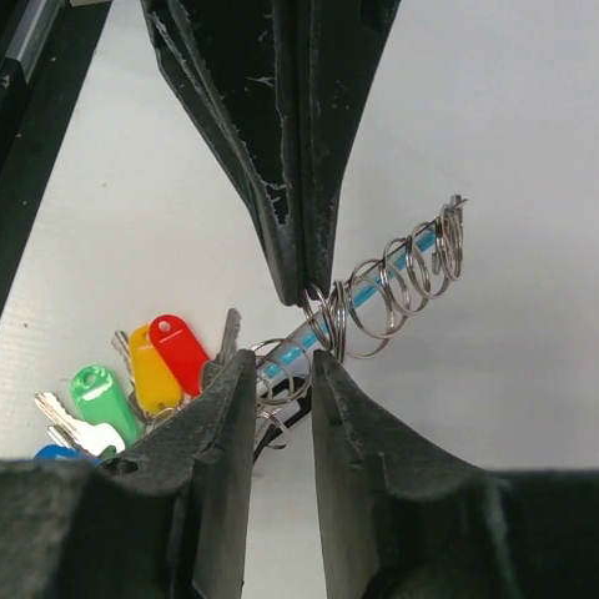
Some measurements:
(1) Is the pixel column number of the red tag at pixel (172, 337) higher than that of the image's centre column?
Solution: no
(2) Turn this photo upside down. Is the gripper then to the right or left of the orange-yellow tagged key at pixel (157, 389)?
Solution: left
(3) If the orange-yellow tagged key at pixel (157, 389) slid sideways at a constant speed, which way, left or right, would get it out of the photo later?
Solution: right
